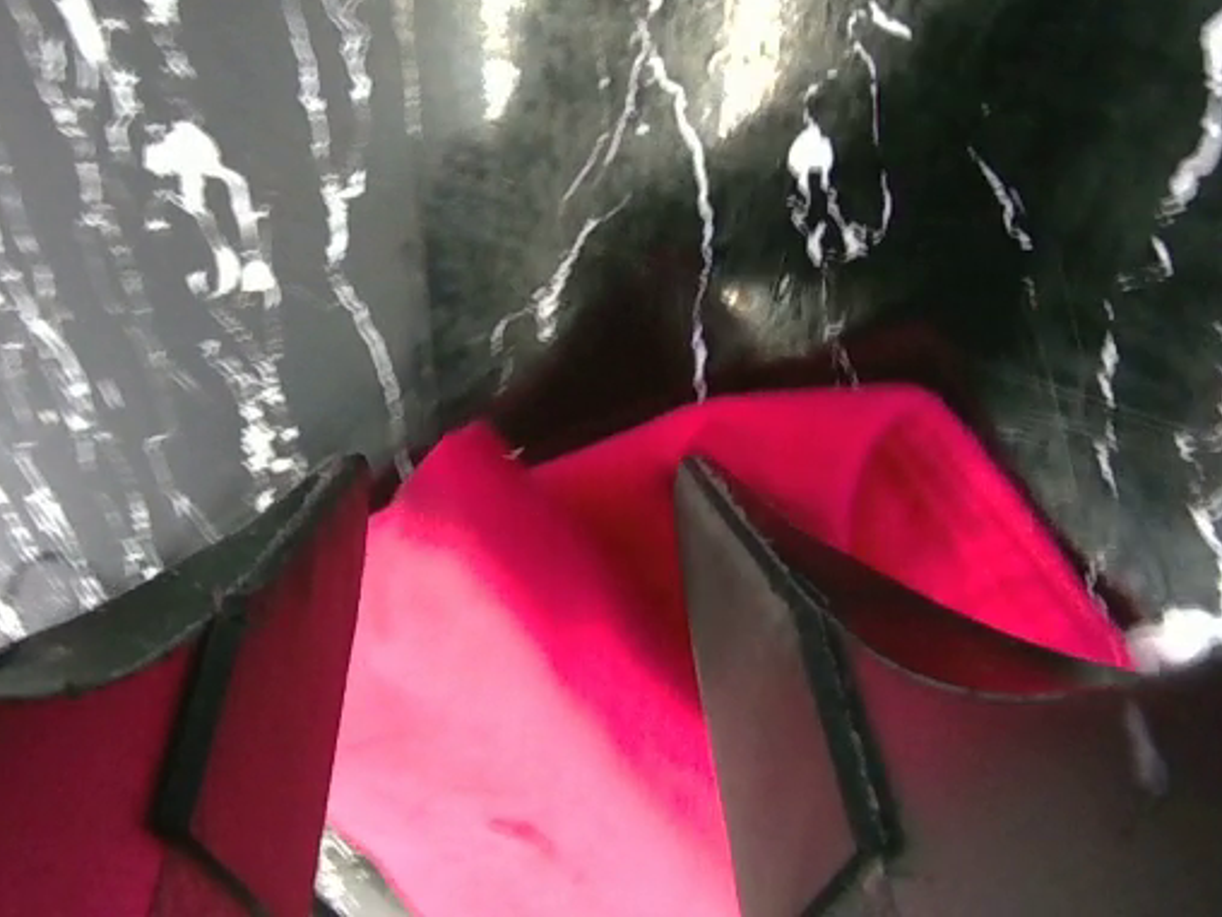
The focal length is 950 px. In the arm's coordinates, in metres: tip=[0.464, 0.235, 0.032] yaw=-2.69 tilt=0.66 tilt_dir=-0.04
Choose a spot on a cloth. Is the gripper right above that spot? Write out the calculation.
Cloth: at (523, 773)
Where the gripper would land: (598, 395)
Gap right in the image ≈ 0.003 m
Gap up in the image ≈ -0.072 m
Image right, in the arm's axes = (cos(yaw), sin(yaw)) = (cos(-2.69), sin(-2.69)) = (-0.900, -0.436)
Image up, in the arm's axes = (-sin(yaw), cos(yaw)) = (0.436, -0.900)
Move = gap right * image right + gap up * image up = 0.003 * (-0.900, -0.436) + (-0.072) * (0.436, -0.900) = (-0.034, 0.063) m
Goal = tip + move = (0.464, 0.235) + (-0.034, 0.063) = (0.430, 0.298) m
Length of the move = sqrt((-0.034)^2 + 0.063^2) = 0.072 m
Lined up (within 0.02 m)? 0.072 >= 0.02, so no
